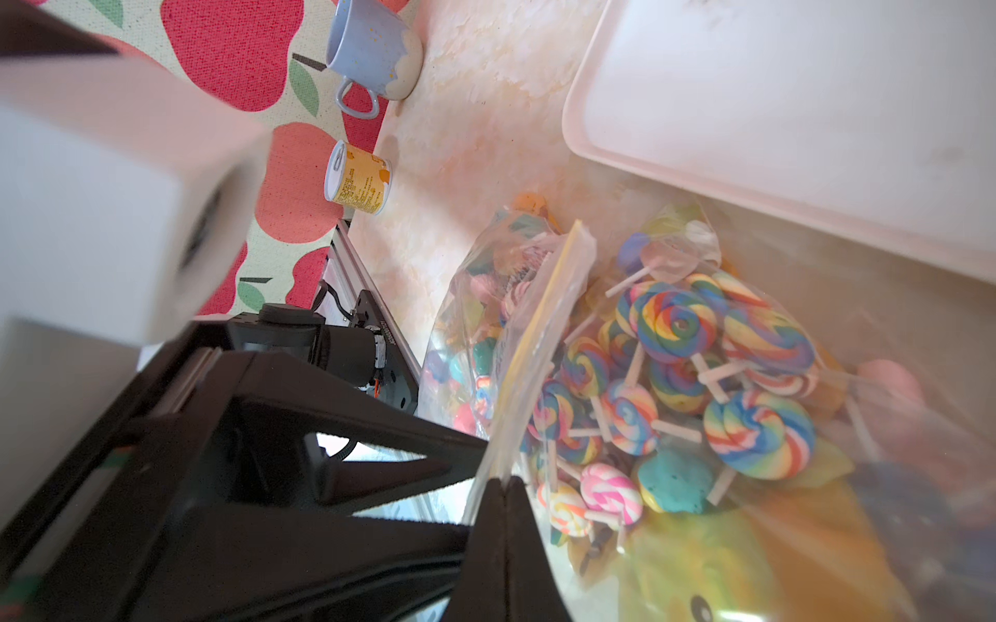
Distance from the fingertips to the white tray located at column 814, row 111: 184 millimetres.
The lateral shift required before the jaws line up with the ziploc bag located at column 752, row 484 is 78 millimetres right.
The axial distance from the jaws to the ziploc bag located at column 752, row 484 is 11 millimetres.
